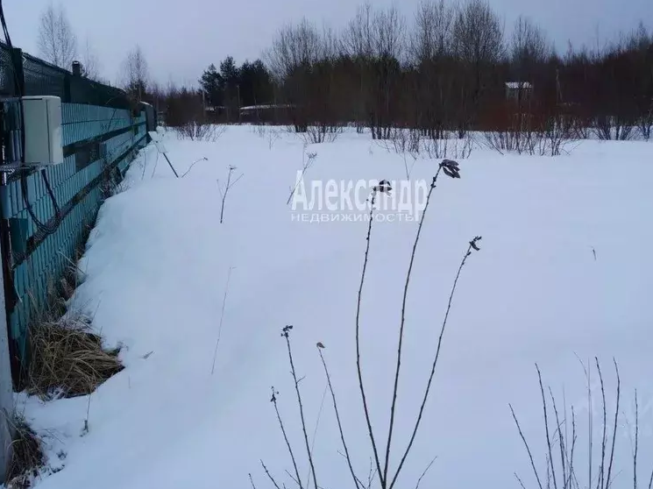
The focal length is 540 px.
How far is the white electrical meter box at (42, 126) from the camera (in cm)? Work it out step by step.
Edges: (41, 95), (44, 165)
True size ≈ 25.7 cm
Apparent size = √((44 − 41)² + (165 − 95)²) = 70 px
Distance = focal length × true size ÷ apparent size = 540 × 25.7 ÷ 70 = 198.3 cm
